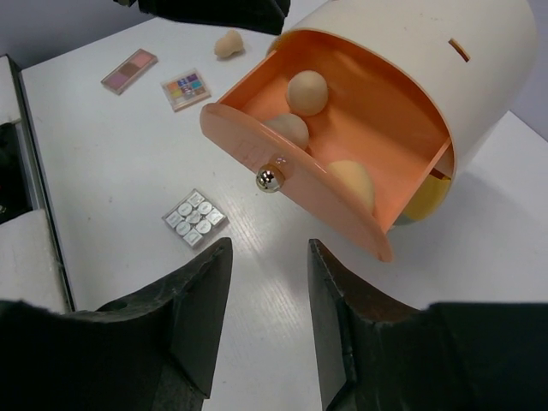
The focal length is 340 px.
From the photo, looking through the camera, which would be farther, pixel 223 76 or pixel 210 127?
pixel 223 76

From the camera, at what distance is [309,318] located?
1.328 feet

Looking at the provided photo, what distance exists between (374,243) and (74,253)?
16.79 inches

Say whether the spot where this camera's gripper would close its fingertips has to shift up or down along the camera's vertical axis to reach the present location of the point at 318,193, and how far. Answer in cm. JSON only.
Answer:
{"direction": "up", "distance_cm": 2.6}

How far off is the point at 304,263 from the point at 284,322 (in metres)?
0.08

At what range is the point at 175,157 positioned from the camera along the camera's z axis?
533mm

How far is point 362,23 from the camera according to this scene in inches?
10.45

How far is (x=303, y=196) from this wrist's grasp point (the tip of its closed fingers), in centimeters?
12.0

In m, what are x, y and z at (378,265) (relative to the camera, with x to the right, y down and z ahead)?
(0.123, 0.079, 0.428)

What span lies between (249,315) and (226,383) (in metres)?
0.08

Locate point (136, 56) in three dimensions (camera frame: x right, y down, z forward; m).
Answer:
(-0.280, -0.284, 0.644)

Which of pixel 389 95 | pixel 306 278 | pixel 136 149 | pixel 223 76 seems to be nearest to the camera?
pixel 389 95

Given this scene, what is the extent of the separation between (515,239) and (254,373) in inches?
14.51

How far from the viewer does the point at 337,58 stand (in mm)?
341

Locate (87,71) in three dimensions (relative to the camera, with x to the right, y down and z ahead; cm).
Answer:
(-37.5, -25.4, 64.3)

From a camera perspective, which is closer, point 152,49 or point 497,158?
point 497,158

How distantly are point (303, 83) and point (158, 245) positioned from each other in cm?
29.8

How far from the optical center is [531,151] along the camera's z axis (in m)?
0.49

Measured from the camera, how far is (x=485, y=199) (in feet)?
1.51

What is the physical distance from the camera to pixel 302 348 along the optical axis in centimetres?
39.0

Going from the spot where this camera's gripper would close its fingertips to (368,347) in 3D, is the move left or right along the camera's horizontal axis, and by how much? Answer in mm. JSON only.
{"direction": "right", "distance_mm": 18}

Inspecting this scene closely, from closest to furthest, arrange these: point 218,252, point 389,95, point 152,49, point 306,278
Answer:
point 218,252, point 389,95, point 306,278, point 152,49

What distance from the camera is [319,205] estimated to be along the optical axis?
25.5 centimetres

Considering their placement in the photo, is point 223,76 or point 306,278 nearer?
point 306,278

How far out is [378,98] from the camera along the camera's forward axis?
31.8 cm

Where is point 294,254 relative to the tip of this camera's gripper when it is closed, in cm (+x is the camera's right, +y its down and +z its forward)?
(2.4, 4.9, 29.5)

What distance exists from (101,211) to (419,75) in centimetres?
46.0
